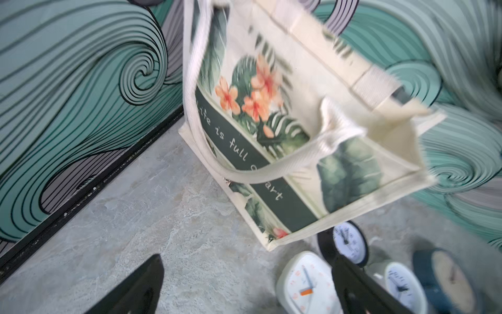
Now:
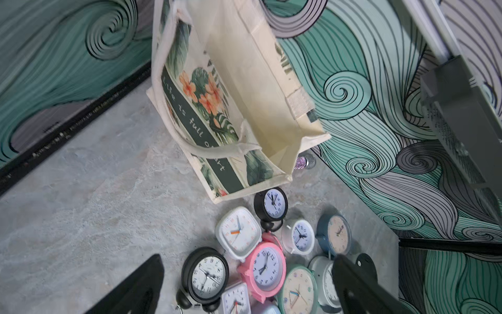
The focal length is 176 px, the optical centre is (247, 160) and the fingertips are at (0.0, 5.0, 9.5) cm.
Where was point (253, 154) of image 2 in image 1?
[339, 153]
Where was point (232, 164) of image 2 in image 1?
[294, 187]
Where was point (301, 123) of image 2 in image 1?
[385, 110]
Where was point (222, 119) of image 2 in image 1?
[277, 122]
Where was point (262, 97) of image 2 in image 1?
[320, 90]
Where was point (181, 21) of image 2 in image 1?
[217, 7]
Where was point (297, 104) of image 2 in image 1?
[370, 89]
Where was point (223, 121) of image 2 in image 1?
[279, 123]
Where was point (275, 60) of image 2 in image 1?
[326, 48]
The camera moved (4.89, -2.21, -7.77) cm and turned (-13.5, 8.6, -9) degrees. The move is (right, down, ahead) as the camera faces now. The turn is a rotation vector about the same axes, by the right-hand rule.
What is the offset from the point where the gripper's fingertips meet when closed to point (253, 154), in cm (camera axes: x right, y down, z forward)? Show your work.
Same point in image 1: (339, 153)
Lens distortion: small
Corrected for the turn = (339, 153) rotated by (13.5, -8.6, 9) degrees = (313, 124)
Parallax in x = 313 - 253 = 60 px
Pixels from centre = 313 - 247 = 66 px
Depth = (focal length * move right - pixels from centre * move ahead) / parallax = (176 * 4.89 - 66 * (-7.77)) / 60 = (860.64 - (-512.82)) / 60 = 1373.46 / 60 = 22.9 cm
Right of the camera = (x - centre x) * depth / focal length = (253 - 247) * 22.9 / 176 = 0.8 cm
Down from the camera = (y - centre y) * depth / focal length = (154 - 160) * 22.9 / 176 = -0.8 cm
From the fingertips = (right, down, depth) - fingertips = (0.8, -0.8, 22.9) - (0.0, 5.0, 9.5) = (0.8, -5.8, 13.4) cm
Is that point where the fingertips would close? no
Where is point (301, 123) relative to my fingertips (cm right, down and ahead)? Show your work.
Same point in image 1: (385, 110)
Lens distortion: small
Corrected for the turn = (385, 110) rotated by (13.5, -8.6, 9) degrees = (364, 90)
Parallax in x = 364 - 301 = 63 px
Pixels from centre = 364 - 247 = 117 px
Depth = (focal length * move right - pixels from centre * move ahead) / parallax = (176 * 4.89 - 117 * (-7.77)) / 63 = (860.64 - (-909.09)) / 63 = 1769.73 / 63 = 28.1 cm
Right of the camera ≈ 8.5 cm
Down from the camera ≈ -5.5 cm
From the fingertips = (right, down, depth) - fingertips = (8.5, -5.5, 28.1) - (0.0, 5.0, 9.5) = (8.5, -10.5, 18.6) cm
Is that point where the fingertips would close? no
